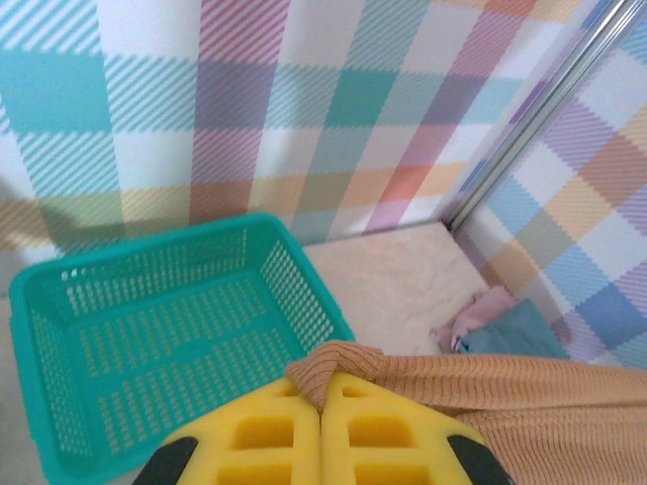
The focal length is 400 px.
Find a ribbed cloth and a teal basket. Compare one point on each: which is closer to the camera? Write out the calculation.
Ribbed cloth: pixel (562, 421), depth ≈ 13.4 cm
Teal basket: pixel (143, 333), depth ≈ 54.9 cm
Comparison: 13.4 < 54.9
Closer to the camera: ribbed cloth
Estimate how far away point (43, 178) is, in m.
0.440
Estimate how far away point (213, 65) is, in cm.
41.8
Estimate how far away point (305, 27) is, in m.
0.425
